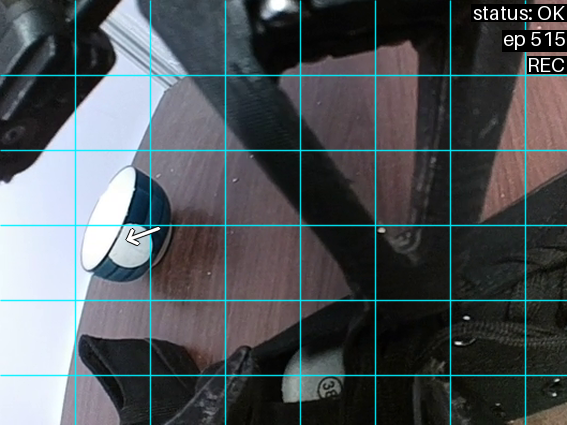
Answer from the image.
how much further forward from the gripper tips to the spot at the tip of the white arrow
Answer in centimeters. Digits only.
15.7
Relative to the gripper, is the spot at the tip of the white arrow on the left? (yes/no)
Yes.
